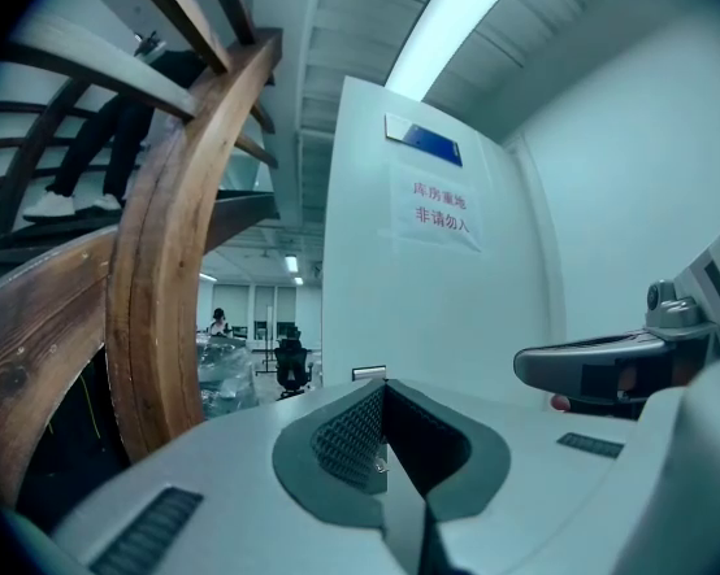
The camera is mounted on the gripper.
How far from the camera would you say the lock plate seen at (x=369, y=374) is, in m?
Looks like 0.367 meters.

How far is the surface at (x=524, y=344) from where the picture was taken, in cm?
Somewhere near 51.9 centimeters.

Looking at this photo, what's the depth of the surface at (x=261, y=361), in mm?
4274 millimeters.

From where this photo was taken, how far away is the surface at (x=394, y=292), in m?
0.408 meters, roughly.

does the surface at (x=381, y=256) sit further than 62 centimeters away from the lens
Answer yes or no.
no

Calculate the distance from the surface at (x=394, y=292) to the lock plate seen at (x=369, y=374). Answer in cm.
Roughly 17.4 centimeters.

